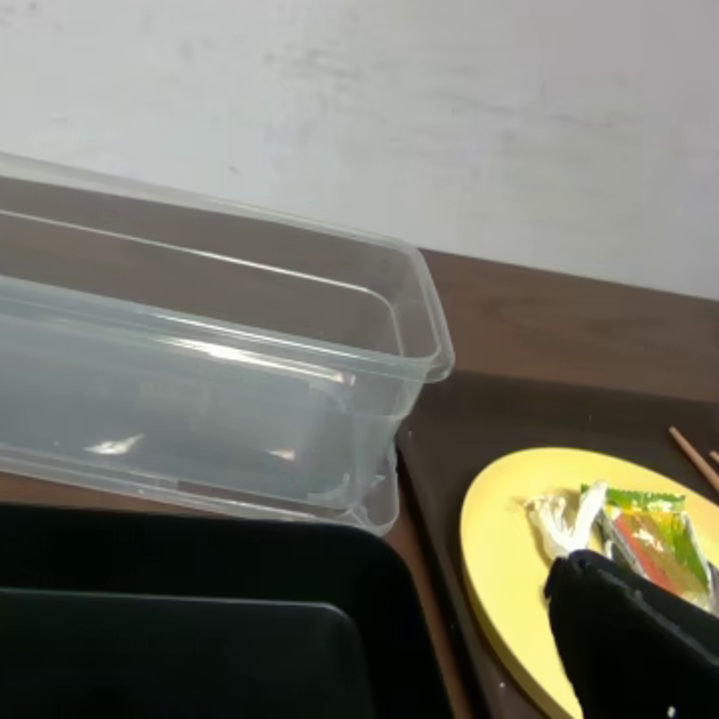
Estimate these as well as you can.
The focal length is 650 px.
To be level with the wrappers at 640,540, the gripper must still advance 7.4 inches.
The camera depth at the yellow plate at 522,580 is 12.1 inches.
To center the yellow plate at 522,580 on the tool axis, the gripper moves 4.9 inches to the right and 6.2 inches down.
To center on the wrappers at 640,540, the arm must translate right.
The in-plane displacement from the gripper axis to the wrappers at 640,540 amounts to 7.7 inches to the right and 6.2 inches down.
